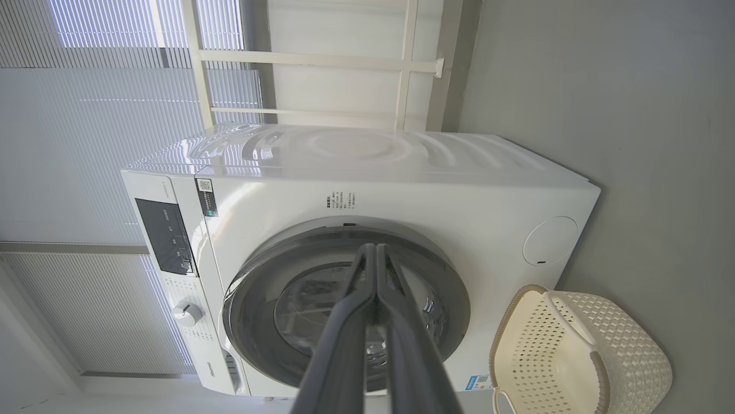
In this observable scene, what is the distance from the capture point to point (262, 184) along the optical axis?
1.388 feet
